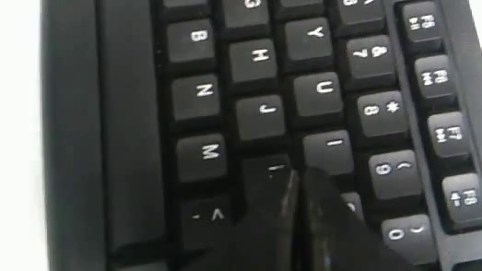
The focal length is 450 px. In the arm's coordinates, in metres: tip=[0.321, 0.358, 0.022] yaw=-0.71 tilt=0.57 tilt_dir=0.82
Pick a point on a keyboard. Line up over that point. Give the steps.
Keyboard: pixel (232, 37)
Going straight down, the gripper lands at: (296, 222)
Error right in the image ≈ -0.021 m
Error up in the image ≈ 0.058 m
Image right, in the arm's axes = (cos(yaw), sin(yaw)) = (cos(-0.71), sin(-0.71)) = (0.758, -0.652)
Image up, in the arm's axes = (-sin(yaw), cos(yaw)) = (0.652, 0.758)
Move = error right · image right + error up · image up = -0.021 · (0.758, -0.652) + 0.058 · (0.652, 0.758) = (0.022, 0.058) m
Target = tip + move = (0.321, 0.358) + (0.022, 0.058) = (0.343, 0.416) m
Distance to move = √(0.022² + 0.058²) = 0.062 m
Already lined up (within 0.02 m)? 0.062 ≥ 0.02, so no
